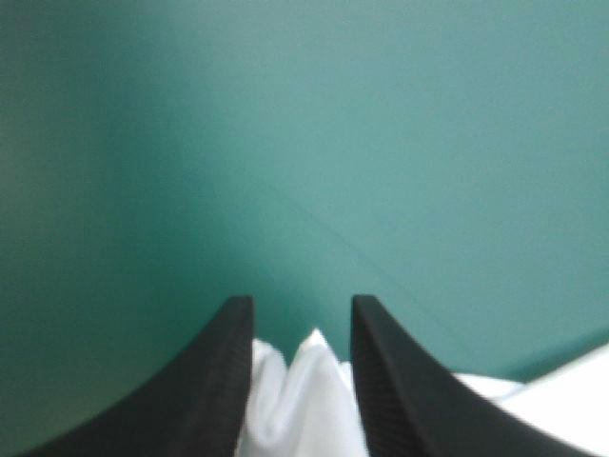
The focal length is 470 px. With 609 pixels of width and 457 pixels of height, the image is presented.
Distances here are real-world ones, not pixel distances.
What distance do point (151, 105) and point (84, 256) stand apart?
7.5 cm

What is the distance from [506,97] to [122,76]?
0.184m

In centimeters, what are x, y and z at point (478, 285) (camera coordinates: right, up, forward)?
(7.9, -3.6, 21.1)

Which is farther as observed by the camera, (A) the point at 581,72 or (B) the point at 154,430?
(A) the point at 581,72

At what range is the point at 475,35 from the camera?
9.29 inches

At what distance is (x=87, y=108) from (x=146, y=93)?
0.089ft

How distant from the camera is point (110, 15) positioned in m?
0.227

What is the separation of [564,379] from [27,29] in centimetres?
28.8

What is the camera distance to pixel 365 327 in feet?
0.324

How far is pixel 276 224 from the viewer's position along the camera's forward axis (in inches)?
8.35

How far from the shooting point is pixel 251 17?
0.231m

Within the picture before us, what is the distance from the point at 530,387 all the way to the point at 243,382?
0.483 feet

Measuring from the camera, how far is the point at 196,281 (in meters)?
0.205

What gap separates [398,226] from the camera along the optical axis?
21.5cm

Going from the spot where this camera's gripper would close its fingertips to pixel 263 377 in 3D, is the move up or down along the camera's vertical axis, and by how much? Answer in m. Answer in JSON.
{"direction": "down", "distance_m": 0.039}

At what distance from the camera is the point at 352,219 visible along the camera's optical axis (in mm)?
214

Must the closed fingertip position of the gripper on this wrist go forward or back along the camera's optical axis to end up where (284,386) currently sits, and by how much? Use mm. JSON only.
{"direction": "forward", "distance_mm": 76}

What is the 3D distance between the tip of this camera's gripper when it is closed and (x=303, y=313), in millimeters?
86

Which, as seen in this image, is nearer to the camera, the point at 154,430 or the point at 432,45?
the point at 154,430

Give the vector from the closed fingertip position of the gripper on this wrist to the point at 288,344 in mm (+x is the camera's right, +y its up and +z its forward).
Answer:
(-7, -28, 82)

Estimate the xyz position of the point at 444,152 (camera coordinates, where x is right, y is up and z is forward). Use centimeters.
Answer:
(6.8, 2.5, 22.3)

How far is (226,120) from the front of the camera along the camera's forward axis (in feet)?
0.723

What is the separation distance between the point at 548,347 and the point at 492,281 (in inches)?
1.42

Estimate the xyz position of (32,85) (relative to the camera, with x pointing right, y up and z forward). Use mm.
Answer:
(-123, 55, 219)
